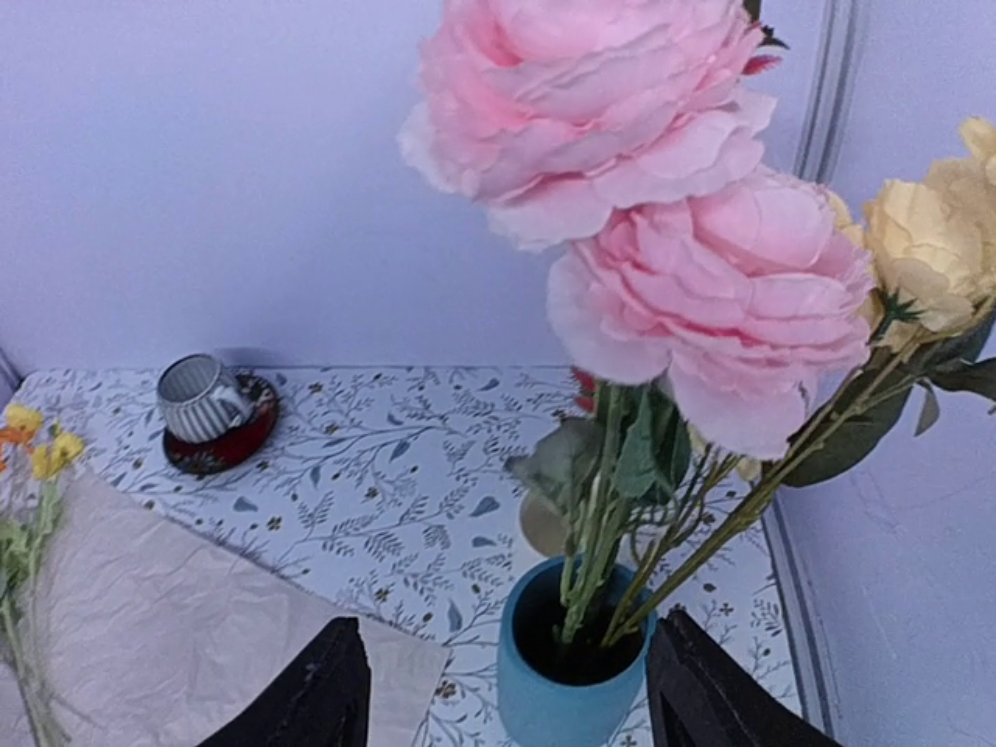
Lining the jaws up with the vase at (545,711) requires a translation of 2.1 centimeters to the right and 16.1 centimeters down.
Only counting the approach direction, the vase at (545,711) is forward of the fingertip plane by 6.9 centimeters.
